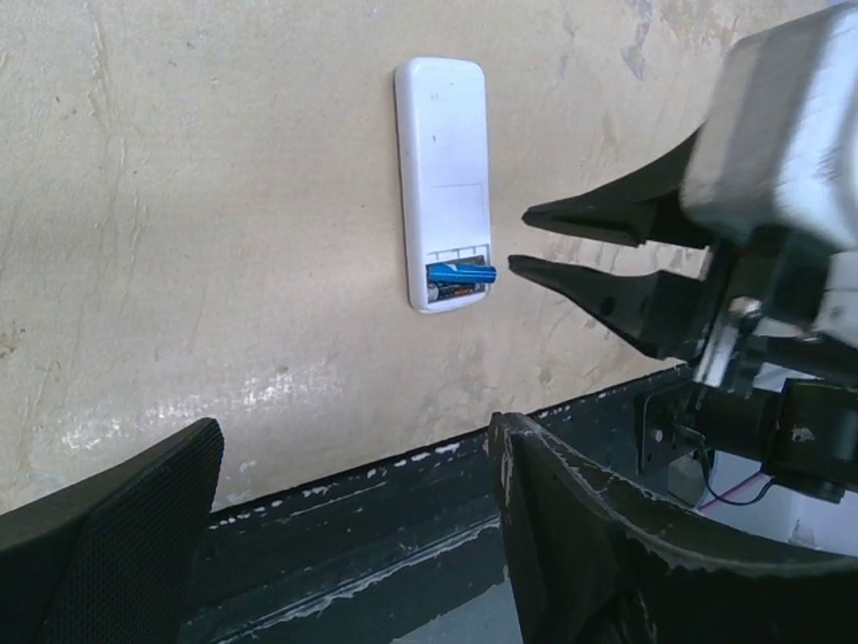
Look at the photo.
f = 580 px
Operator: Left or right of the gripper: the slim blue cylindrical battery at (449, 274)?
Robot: Right
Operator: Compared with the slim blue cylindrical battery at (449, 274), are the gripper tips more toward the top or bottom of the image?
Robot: Bottom
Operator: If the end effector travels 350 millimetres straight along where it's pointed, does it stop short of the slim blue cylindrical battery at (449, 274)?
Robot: No
